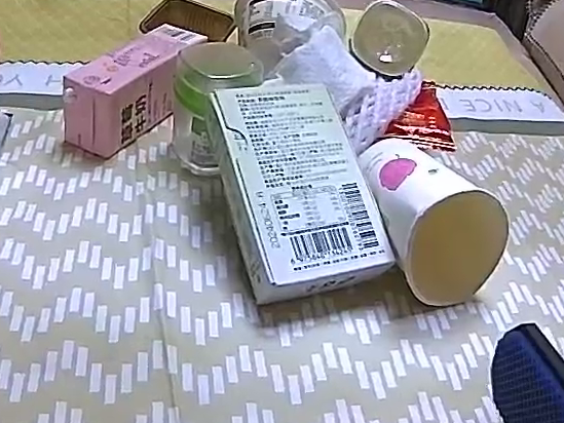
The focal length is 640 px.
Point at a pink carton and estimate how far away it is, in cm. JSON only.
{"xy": [119, 94], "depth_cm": 39.3}
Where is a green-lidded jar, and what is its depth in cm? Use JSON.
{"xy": [205, 67], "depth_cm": 38.6}
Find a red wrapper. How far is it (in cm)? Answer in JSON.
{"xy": [427, 127], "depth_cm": 39.8}
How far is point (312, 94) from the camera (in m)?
0.367
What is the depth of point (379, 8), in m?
0.431
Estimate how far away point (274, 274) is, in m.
0.304
